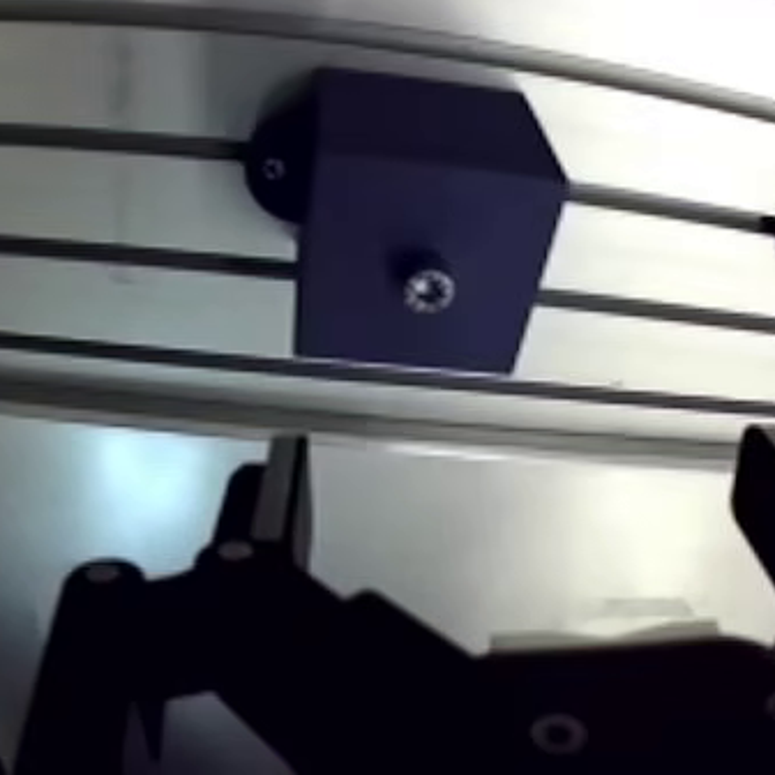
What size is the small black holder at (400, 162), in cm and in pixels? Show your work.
Physical size ~ 9.7 cm
Edge pixels: (389, 364), (414, 79)
Size in pixels = sqrt((414 - 389)**2 + (364 - 79)**2) = 286 px
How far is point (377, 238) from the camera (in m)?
0.262
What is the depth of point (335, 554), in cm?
44.6
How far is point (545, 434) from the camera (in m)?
0.412
